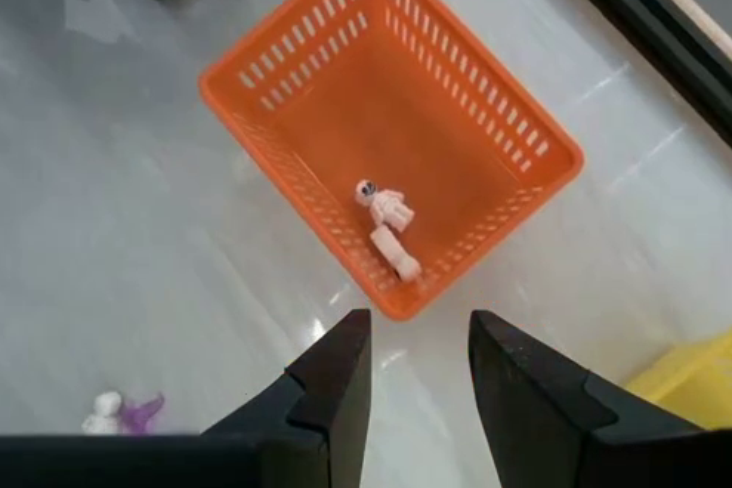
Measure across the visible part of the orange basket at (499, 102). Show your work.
Actual size: about 11.3 cm
Edge pixels: (294, 208), (482, 43)
Size in the image = sqrt((482 - 294)^2 + (208 - 43)^2) = 250 px
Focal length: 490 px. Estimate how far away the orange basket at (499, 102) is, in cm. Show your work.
Distance = focal length * actual size / size in the image = 490 * 11.3 / 250 = 22.1 cm
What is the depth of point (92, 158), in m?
0.295
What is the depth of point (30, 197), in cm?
29.7
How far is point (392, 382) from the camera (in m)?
0.270
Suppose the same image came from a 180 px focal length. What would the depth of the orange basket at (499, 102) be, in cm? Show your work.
Distance = focal length * actual size / size in the image = 180 * 11.3 / 250 = 8.1 cm
